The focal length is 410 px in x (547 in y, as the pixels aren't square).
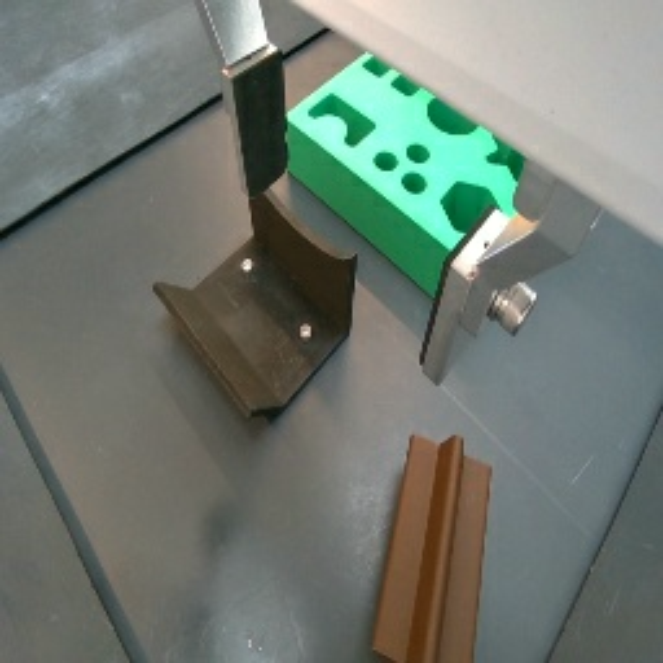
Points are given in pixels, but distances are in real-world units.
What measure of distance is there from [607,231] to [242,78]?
40.3cm

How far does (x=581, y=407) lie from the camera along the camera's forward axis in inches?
12.46

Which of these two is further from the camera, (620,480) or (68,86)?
(68,86)

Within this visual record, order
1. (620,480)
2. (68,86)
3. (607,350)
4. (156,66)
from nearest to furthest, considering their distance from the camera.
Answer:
(620,480) < (607,350) < (68,86) < (156,66)

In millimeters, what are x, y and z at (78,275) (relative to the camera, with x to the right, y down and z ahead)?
(-223, -38, 366)

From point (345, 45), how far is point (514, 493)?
470mm

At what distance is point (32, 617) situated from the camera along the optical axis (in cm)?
21.9

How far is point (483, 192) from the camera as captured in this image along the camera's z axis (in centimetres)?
35.5

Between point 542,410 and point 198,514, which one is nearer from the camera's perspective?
point 198,514

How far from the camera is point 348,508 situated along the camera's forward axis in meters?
0.28

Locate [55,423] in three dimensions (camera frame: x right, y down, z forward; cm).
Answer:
(-20.4, 5.3, 30.4)

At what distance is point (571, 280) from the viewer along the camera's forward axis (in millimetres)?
373

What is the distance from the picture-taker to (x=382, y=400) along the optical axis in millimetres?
317

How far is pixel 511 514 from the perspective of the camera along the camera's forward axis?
0.28 meters

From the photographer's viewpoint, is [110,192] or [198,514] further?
[110,192]

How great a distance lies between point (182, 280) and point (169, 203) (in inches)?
3.20

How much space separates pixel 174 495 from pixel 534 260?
26.2cm

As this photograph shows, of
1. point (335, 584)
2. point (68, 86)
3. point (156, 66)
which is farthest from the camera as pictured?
point (156, 66)

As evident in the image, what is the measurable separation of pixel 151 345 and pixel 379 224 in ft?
0.70

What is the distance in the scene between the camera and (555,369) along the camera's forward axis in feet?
1.09

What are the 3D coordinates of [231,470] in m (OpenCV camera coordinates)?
(-0.066, 0.075, 0.291)

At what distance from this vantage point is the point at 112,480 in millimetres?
286

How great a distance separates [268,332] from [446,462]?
16.1 cm
